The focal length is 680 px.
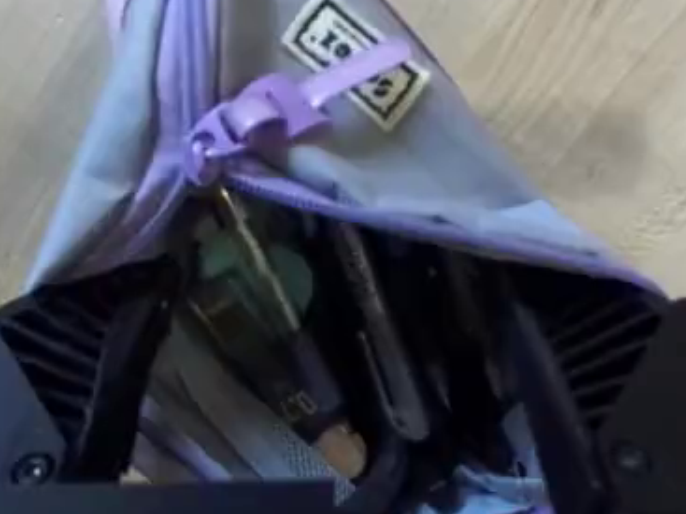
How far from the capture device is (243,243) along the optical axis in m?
0.197

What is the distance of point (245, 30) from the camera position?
191mm

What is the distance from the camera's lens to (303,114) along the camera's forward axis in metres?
0.186

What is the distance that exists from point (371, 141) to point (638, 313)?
81mm

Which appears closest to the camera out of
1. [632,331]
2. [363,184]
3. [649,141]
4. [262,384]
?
[632,331]

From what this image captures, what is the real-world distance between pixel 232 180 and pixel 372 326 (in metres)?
0.059

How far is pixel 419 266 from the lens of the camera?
20.1 cm

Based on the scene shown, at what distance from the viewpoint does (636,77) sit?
223mm

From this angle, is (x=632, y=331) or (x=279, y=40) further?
(x=279, y=40)

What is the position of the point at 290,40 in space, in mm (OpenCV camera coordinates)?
(-15, -63, 195)

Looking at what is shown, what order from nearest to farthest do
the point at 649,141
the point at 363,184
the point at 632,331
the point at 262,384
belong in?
the point at 632,331, the point at 363,184, the point at 262,384, the point at 649,141

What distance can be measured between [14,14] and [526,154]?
0.603ft

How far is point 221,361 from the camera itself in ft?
0.676

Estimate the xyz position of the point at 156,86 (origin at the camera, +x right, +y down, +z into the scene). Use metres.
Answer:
(-0.050, -0.046, 0.181)

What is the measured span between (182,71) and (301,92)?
33 millimetres

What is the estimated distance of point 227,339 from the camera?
8.05 inches

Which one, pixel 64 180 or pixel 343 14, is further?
pixel 64 180

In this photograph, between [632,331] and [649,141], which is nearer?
[632,331]

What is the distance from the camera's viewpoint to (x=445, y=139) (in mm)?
191

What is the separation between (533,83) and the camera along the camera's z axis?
22.6 cm

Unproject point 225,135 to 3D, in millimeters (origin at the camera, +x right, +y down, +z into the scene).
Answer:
(-32, -33, 181)

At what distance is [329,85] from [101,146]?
0.210 feet

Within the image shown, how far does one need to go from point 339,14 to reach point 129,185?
0.078 metres
